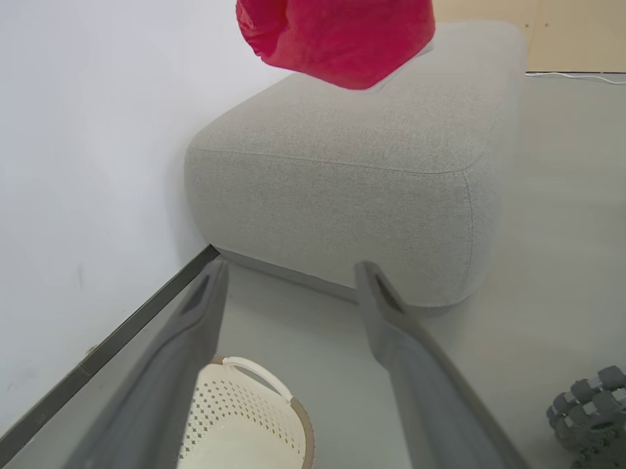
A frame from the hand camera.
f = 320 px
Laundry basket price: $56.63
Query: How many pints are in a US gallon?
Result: There are 8 pints in a US gallon.
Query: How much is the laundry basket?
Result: The laundry basket costs $56.63.
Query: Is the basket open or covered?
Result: Open at the top
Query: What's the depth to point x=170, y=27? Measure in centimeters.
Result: 59.3 cm.
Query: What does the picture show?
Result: A gripper's two grey fingers point toward a grey upholstered seat by a white wall, with a red item at the top, a basket on the floor and a dark grey knobbly object at the right.
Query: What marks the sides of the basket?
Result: The basket's sides are dotted with rows of small holes.
